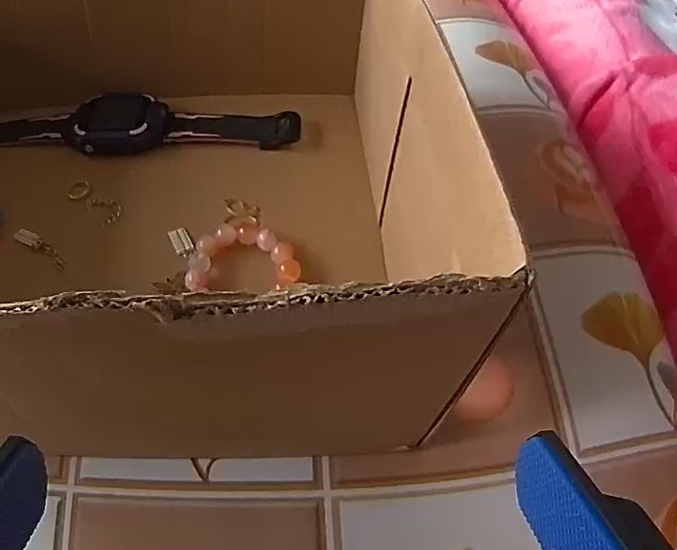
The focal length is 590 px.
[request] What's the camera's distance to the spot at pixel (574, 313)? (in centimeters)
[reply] approximately 24.9 centimeters
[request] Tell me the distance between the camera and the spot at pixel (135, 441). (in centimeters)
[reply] approximately 18.4 centimeters
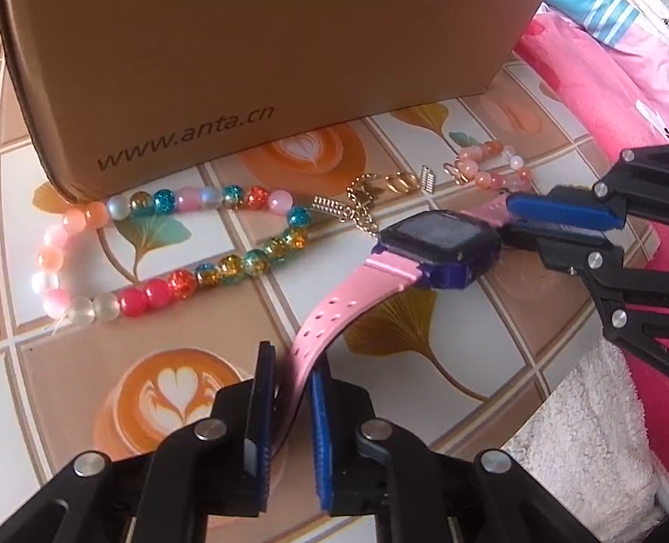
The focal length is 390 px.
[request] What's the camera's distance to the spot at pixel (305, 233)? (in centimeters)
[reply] approximately 15.1 centimeters
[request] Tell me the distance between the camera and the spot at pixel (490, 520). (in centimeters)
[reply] approximately 5.6 centimeters
